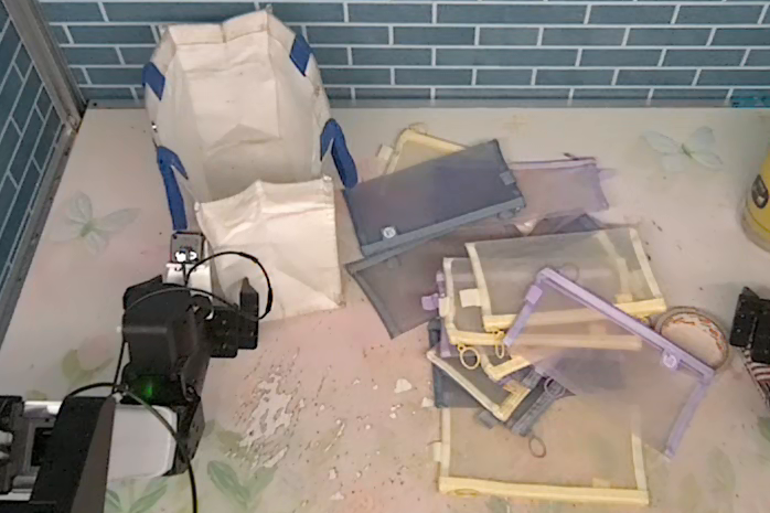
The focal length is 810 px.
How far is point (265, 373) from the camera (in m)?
0.955
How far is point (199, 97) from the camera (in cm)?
107.0
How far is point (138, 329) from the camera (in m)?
0.713
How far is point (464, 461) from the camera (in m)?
0.891
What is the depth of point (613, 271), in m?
0.980
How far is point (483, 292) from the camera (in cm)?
94.8
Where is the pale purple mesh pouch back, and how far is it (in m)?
(577, 182), 1.126 m
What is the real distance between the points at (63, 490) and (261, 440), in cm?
45.1
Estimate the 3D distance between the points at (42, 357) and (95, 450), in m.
0.540
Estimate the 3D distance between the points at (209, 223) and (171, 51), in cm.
27.3
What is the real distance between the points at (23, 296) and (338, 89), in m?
0.522
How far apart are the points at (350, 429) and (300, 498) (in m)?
0.089
